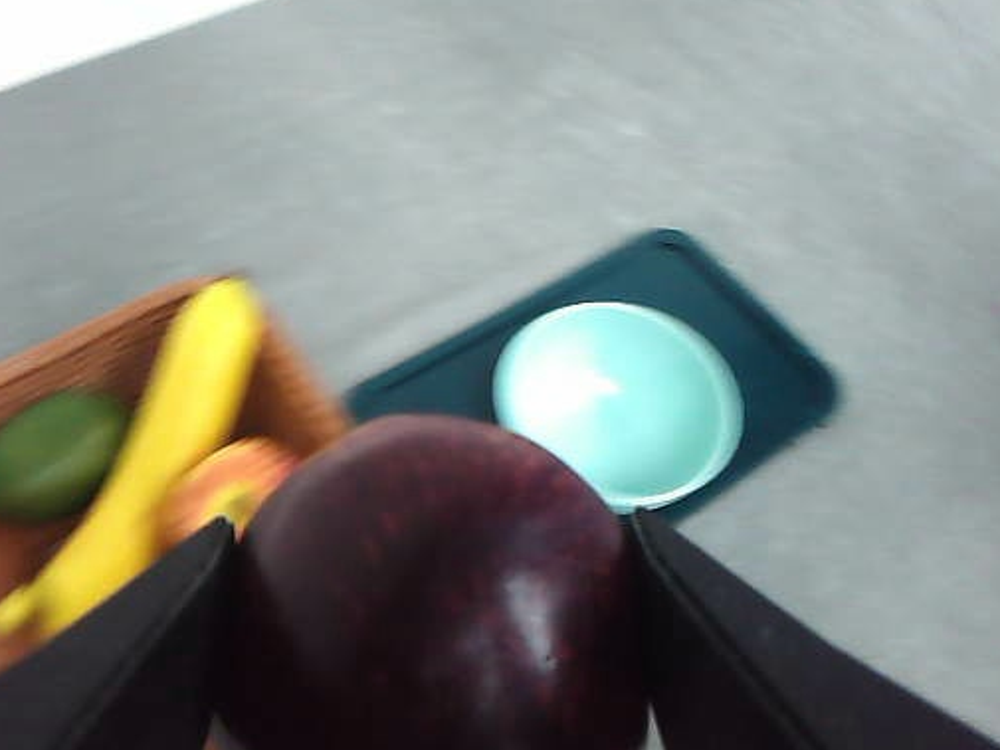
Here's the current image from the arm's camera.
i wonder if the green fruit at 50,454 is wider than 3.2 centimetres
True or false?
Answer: True.
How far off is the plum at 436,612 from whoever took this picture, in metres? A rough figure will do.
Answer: 0.09 metres.
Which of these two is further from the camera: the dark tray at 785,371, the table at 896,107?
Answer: The table.
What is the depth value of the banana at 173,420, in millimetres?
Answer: 442 millimetres.
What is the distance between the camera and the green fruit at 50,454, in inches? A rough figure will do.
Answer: 17 inches.
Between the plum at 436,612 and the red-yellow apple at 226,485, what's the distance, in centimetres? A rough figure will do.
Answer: 34 centimetres.
